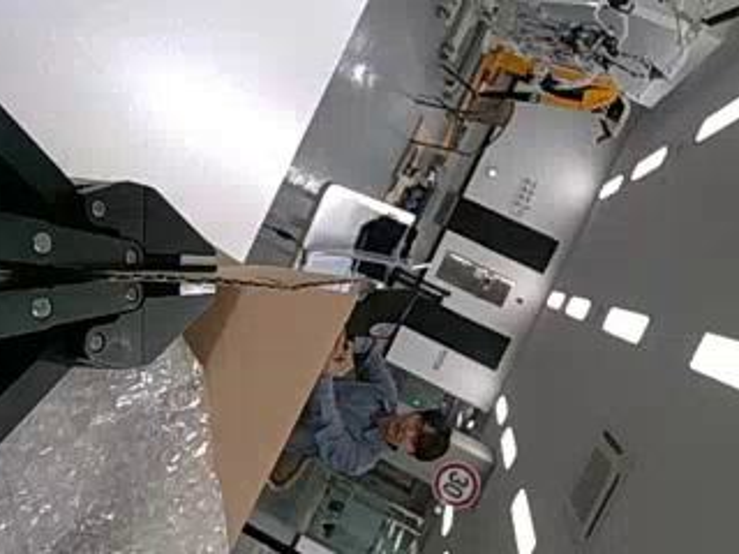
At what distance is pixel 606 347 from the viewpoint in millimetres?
5257

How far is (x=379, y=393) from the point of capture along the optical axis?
2.080m

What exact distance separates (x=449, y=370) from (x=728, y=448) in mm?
8143

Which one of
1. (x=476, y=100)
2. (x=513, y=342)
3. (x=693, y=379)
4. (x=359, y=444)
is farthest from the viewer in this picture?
(x=513, y=342)

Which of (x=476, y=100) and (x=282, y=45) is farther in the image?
(x=476, y=100)

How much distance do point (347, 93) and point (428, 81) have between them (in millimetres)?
1545

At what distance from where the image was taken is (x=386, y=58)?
121.04 inches

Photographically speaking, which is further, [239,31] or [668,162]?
[668,162]

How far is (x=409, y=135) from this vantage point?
14.166ft

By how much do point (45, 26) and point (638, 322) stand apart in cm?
520.2

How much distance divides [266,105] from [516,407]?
856.8 cm

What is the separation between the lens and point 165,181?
405 mm

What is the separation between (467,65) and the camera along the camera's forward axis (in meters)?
4.970

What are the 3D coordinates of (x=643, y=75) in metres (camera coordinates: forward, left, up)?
(3.471, -2.007, 1.489)

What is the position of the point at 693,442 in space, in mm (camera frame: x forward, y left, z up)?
(2887, -1995, -1021)

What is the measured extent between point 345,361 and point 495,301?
893.6cm

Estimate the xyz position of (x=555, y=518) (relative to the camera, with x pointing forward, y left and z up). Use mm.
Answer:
(4430, -1705, -2221)

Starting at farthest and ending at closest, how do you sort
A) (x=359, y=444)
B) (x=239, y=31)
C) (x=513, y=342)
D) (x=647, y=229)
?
(x=513, y=342) > (x=647, y=229) > (x=359, y=444) > (x=239, y=31)

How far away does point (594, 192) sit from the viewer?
367.17 inches

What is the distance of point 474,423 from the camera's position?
1051.6 centimetres

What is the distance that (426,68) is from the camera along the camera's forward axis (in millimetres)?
3862

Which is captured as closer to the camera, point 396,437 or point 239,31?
point 239,31

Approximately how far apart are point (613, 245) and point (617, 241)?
95 mm
